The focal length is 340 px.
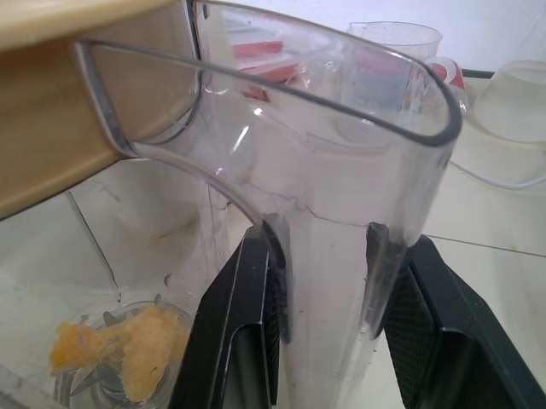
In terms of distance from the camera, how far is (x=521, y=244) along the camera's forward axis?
10.37 inches

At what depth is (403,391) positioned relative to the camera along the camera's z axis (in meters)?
0.073

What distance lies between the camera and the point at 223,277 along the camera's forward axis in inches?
2.68

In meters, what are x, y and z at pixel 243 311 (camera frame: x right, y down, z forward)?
(-0.004, 0.020, 0.062)

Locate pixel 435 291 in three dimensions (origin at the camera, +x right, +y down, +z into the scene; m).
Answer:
(0.033, 0.017, 0.065)

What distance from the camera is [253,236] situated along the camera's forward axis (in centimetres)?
7.8

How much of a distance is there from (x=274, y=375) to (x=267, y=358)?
1.8cm

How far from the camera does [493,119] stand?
377mm

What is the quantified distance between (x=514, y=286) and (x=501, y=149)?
0.642 feet

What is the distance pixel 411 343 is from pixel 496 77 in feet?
1.339

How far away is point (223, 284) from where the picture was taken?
0.067 m

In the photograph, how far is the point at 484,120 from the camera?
0.379m

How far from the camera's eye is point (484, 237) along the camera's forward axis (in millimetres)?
266

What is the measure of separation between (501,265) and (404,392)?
22.8 centimetres

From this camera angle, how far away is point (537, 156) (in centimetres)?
34.3

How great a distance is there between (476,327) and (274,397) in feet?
0.172

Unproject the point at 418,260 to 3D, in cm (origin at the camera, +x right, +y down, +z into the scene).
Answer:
(3.2, 1.2, 7.1)
